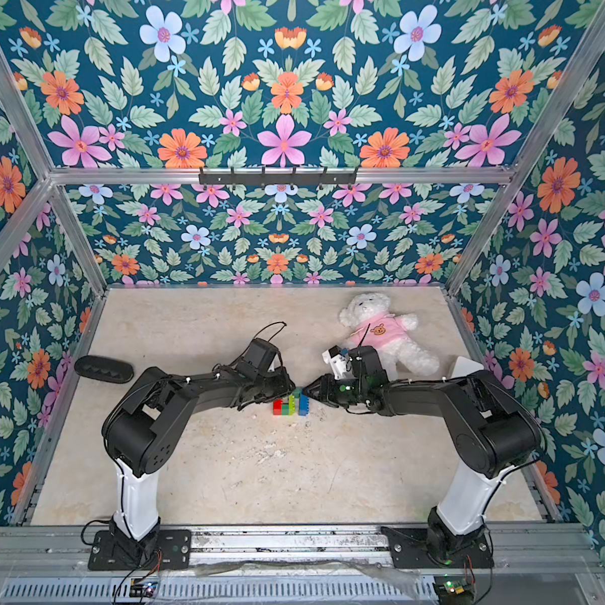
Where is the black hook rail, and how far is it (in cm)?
(205, 178), 92.9 cm
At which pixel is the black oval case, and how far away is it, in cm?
(108, 369), 98.5 cm
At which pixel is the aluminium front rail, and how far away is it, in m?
(16, 564), 0.739 m
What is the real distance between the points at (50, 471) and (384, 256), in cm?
108.7
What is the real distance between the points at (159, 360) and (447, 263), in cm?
96.0
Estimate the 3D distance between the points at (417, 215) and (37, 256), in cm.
103.9
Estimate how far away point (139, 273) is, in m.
1.224
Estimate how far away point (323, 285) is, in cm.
124.8
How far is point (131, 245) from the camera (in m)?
1.136
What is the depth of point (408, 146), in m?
0.908
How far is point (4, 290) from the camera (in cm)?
82.6
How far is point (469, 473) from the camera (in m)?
0.548
